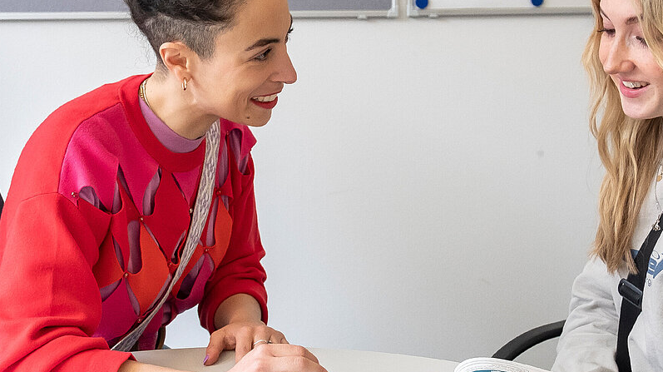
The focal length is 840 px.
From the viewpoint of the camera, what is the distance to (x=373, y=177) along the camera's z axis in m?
2.20

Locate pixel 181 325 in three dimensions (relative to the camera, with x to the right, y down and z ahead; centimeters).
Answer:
(-39, 37, 220)

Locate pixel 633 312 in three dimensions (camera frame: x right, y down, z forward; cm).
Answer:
(46, 19, 128)

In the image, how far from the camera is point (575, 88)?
2224 millimetres

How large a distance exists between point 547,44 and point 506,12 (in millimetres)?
143

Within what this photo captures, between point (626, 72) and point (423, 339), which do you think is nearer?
point (626, 72)

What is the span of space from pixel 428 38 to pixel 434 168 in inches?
13.3

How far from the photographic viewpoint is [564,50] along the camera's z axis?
2.20 m

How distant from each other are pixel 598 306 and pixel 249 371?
73 cm

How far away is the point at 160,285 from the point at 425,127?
1.10m

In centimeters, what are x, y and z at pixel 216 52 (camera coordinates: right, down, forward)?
(-16, -19, 120)

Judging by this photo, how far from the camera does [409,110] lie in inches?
85.6

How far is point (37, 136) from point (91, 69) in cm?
93

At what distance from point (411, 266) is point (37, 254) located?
1.38m

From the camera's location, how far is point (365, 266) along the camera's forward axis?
7.36 feet

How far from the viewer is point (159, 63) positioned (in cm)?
125

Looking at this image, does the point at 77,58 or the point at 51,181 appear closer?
the point at 51,181

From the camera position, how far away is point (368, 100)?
216 centimetres

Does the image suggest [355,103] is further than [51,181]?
Yes

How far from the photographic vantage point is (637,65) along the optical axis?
1229 mm

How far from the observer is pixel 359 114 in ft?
7.09
